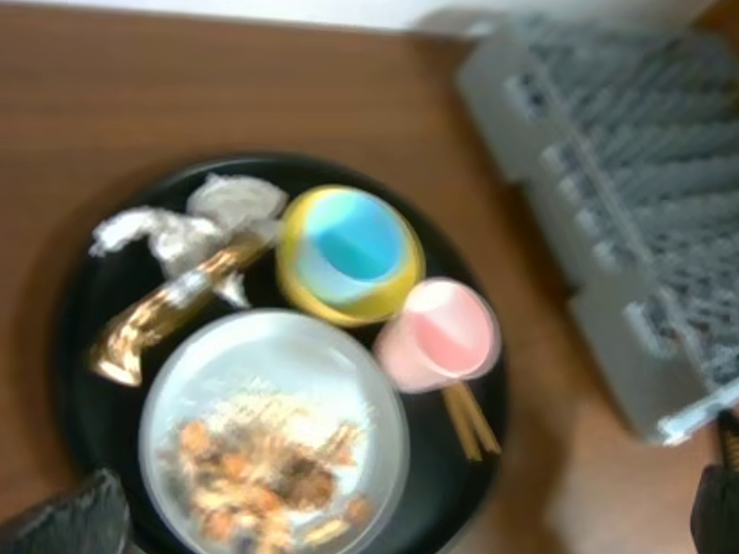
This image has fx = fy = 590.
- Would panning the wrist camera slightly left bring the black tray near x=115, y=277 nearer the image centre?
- yes
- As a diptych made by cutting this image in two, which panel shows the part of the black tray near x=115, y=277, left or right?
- left
